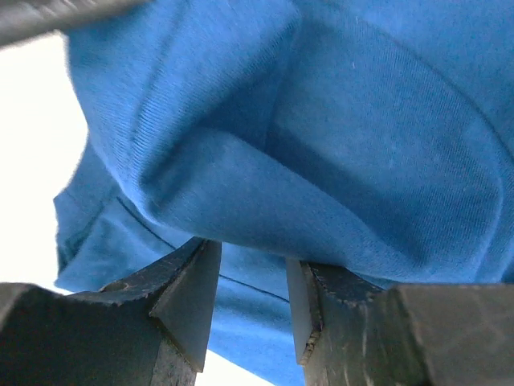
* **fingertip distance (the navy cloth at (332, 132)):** 2 inches
